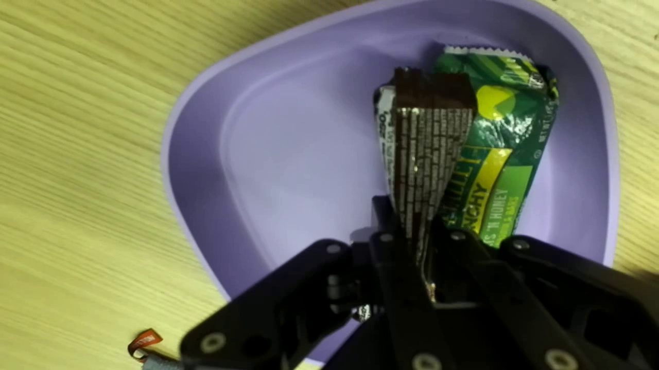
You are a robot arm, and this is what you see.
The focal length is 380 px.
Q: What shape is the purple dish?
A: It has a rounded, roughly triangular or four-sided outline with soft corners and a raised rim.
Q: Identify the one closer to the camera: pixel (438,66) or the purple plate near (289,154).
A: Pixel (438,66)
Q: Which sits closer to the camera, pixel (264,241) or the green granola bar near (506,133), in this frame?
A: The green granola bar near (506,133)
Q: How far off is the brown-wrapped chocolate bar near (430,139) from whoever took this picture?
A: Approximately 12.5 cm
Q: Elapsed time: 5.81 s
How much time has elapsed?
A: 5.81 s
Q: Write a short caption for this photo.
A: Gripper over wrapped snack bars
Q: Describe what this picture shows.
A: A black gripper reaches over a purple dish that holds a brown-wrapped bar and a green-wrapped bar on a light wood-grain surface.
